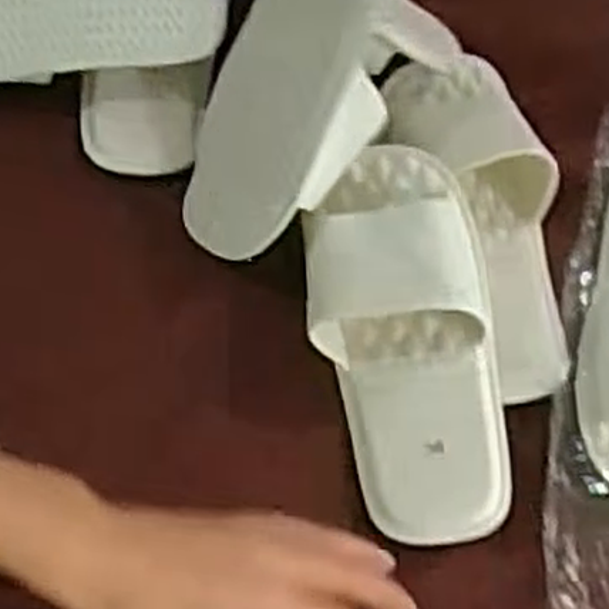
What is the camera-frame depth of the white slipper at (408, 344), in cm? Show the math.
Edges: (374, 144), (429, 546)
Real size across the view: about 22.6 cm
Size in pixels = sqrt((429 - 374)^2 + (546 - 144)^2) = 406 px
Focal length: about 1090 px
Depth = focal length * real size / size in pixels = 1090 * 22.6 / 406 = 60.7 cm
